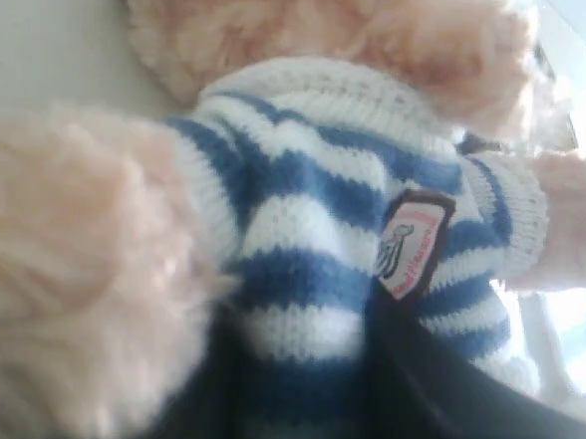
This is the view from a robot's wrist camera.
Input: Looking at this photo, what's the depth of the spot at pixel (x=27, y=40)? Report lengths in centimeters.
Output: 13.2 centimetres.
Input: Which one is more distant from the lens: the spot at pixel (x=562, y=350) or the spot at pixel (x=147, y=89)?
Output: The spot at pixel (x=562, y=350).
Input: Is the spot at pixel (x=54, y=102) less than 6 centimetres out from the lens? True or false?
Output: False.
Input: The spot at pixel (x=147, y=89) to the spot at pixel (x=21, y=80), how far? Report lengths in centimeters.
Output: 3.7 centimetres.
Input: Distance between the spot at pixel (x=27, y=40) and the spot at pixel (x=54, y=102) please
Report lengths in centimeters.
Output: 1.7 centimetres.
